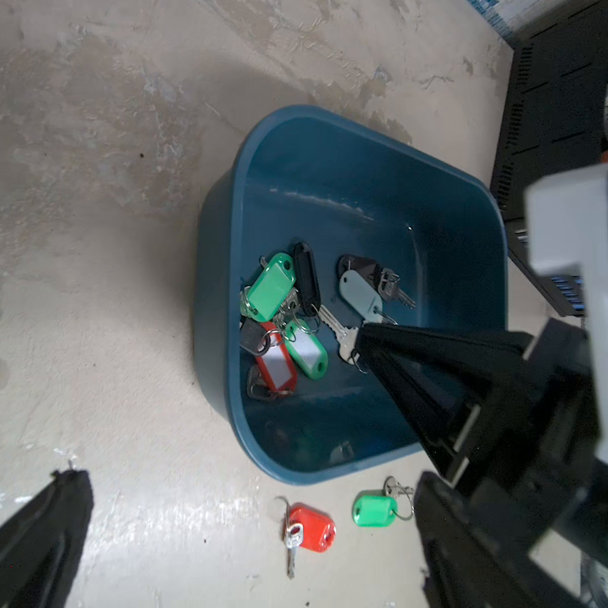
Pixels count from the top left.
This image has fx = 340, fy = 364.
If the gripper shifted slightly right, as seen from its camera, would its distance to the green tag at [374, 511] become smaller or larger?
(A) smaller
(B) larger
A

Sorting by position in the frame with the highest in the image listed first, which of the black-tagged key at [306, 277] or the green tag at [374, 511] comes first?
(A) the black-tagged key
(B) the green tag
A

